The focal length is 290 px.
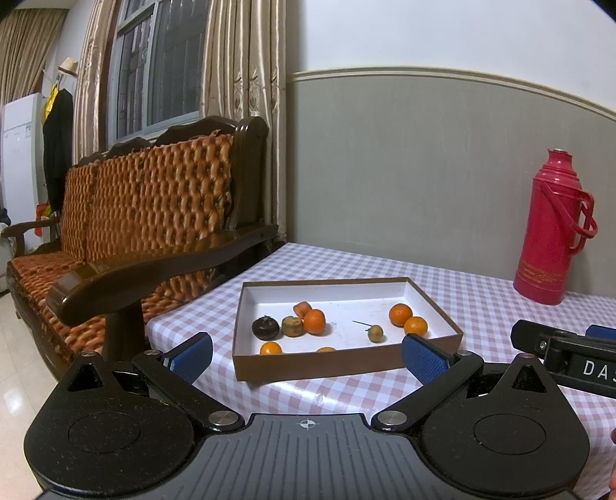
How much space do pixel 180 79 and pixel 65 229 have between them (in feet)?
3.679

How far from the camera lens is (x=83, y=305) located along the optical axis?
0.342 m

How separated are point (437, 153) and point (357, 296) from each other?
456mm

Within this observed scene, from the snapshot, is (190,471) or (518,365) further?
(518,365)

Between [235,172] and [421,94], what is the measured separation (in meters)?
0.567

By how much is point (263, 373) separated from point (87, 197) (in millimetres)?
1460

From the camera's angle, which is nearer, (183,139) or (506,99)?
(506,99)

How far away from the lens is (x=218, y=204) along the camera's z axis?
77.2 centimetres

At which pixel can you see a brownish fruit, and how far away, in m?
(292,326), 0.435 m

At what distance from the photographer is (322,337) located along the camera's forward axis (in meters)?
0.440

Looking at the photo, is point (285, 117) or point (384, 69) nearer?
point (384, 69)

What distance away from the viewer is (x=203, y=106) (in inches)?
33.33

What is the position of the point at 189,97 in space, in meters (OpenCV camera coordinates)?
(-0.552, -0.782, 1.099)

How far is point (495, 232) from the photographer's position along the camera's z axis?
2.174 ft

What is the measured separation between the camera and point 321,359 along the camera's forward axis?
345 mm

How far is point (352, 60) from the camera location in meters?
0.701

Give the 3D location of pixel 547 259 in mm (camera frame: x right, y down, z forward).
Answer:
(557, -12, 497)

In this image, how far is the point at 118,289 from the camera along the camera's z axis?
1.326ft
